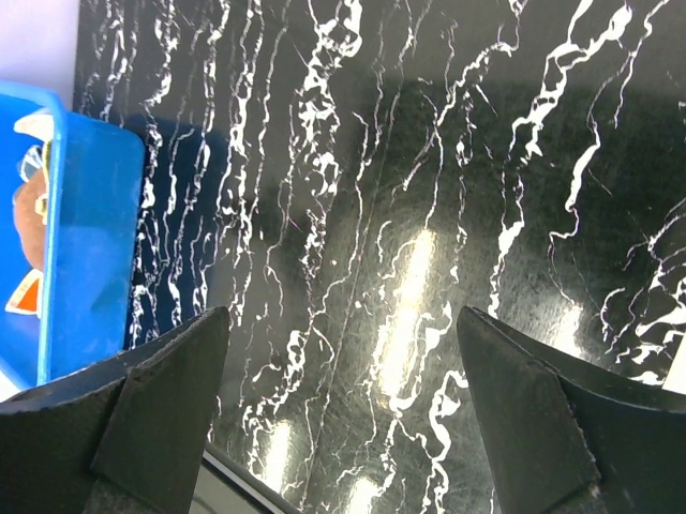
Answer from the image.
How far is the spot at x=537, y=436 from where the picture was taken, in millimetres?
Approximately 90 millimetres
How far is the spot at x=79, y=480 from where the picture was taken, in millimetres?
Approximately 67 millimetres
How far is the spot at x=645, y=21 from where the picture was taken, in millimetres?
Approximately 277 millimetres
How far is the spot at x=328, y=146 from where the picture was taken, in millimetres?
Approximately 418 millimetres
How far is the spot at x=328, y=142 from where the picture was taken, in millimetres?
Approximately 418 millimetres
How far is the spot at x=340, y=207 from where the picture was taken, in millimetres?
Approximately 416 millimetres
